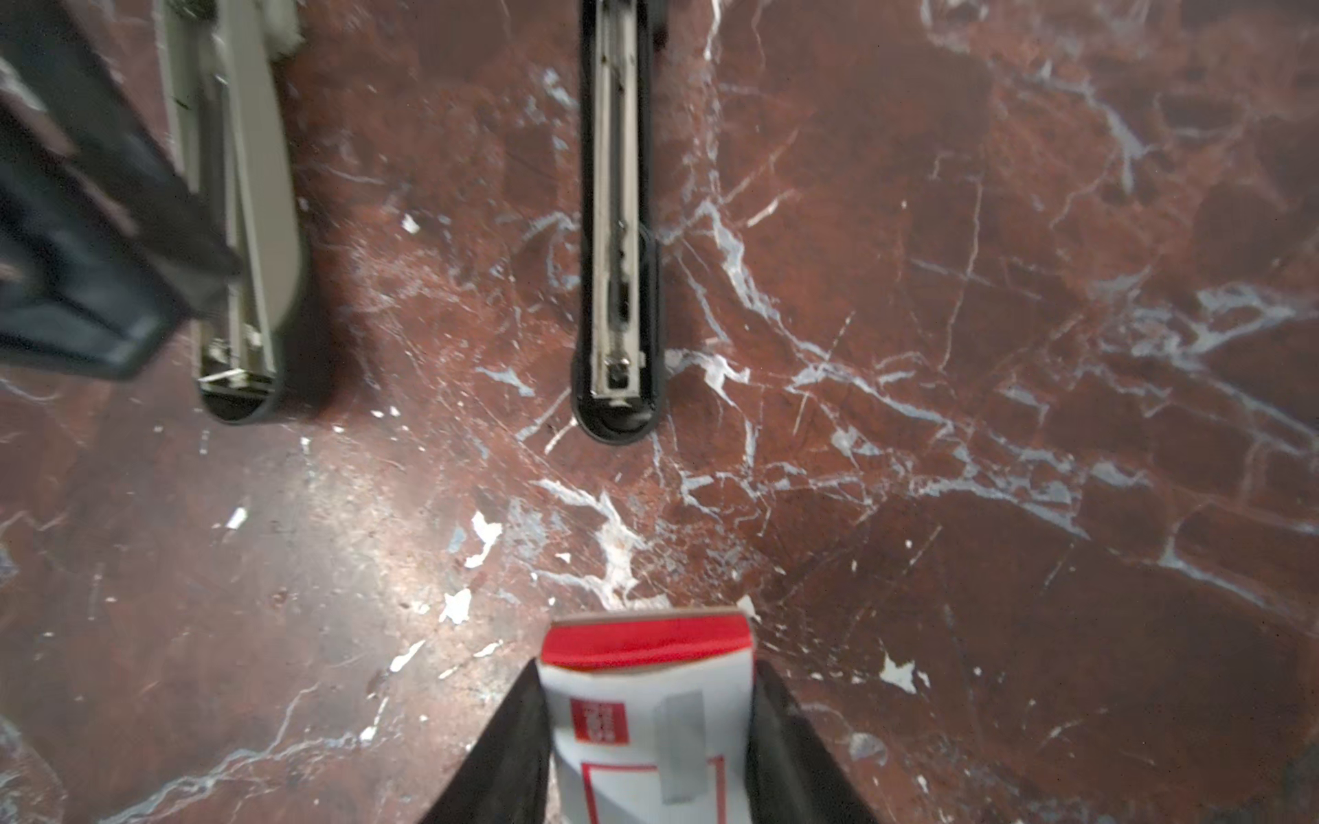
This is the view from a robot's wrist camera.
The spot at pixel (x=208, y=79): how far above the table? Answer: 0.023 metres.
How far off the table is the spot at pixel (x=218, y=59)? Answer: 0.021 metres.
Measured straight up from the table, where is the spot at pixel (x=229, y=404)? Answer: 0.024 metres.
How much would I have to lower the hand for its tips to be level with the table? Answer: 0.057 metres.
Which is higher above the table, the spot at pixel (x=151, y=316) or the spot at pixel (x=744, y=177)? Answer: The spot at pixel (x=151, y=316).
